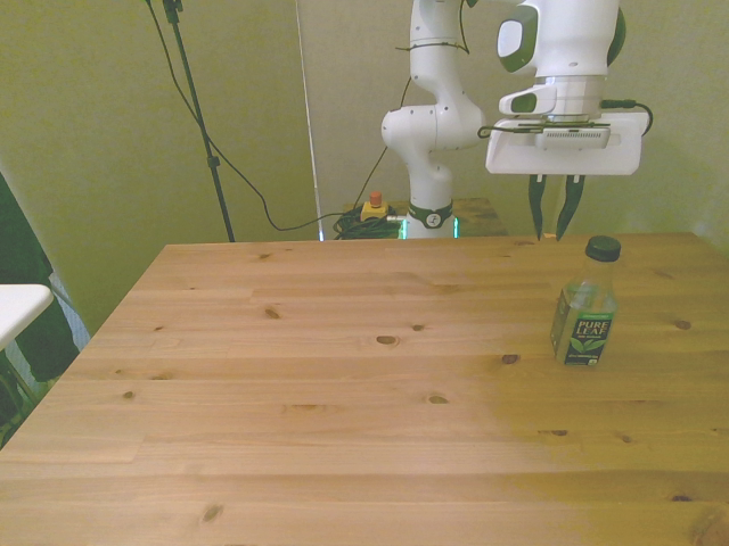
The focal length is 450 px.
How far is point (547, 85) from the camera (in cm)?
57.3
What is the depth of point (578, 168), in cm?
61.3
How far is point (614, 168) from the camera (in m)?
0.603
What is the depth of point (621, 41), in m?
0.630
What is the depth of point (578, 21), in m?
0.531
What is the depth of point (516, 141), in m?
0.619
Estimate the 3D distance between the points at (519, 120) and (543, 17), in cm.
12.4
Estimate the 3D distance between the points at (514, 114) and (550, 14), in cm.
12.0
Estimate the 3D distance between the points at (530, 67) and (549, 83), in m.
0.071
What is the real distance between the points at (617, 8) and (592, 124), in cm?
13.1
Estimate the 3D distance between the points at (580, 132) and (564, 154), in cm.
3.2
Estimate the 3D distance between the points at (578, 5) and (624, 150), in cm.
19.0
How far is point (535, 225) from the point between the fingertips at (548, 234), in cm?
2.9
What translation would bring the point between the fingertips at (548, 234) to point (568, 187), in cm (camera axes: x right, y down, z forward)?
1.2, -6.3, -4.1
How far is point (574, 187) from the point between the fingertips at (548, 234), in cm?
7.8
